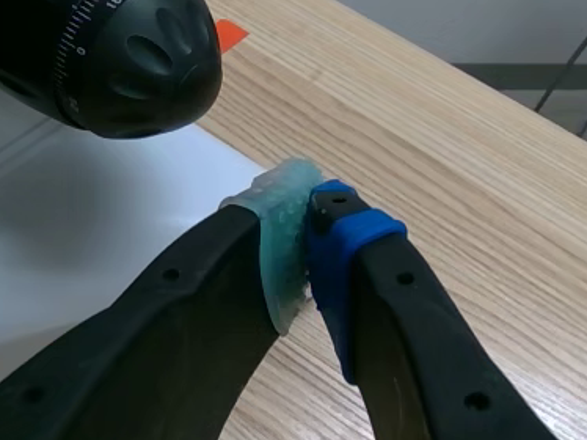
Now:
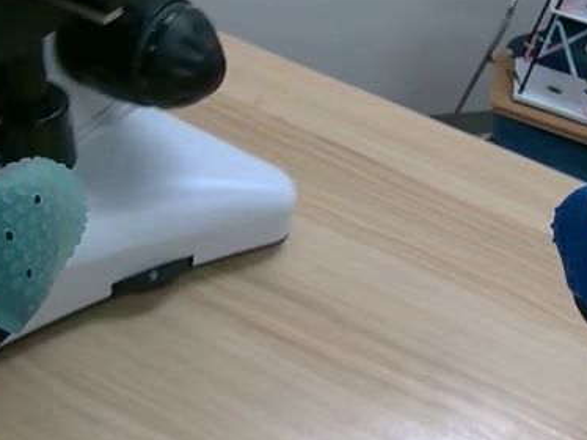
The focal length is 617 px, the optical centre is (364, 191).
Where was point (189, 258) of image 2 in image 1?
hidden
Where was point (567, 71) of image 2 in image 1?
out of view
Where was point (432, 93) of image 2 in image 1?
[543, 42]
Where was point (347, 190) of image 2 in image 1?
[412, 219]
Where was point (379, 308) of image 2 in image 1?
hidden
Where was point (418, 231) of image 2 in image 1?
[501, 292]
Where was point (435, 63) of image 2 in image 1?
[553, 7]
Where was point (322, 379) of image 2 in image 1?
out of view
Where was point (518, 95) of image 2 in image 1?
out of view
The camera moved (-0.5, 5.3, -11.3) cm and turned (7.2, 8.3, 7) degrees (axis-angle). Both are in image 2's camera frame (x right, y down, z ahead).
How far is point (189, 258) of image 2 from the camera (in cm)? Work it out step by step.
Same point in image 1: hidden, so can't triangulate
Depth: about 32.8 cm
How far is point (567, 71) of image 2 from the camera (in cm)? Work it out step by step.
Same point in image 1: out of view, so can't triangulate
Depth: about 121.7 cm
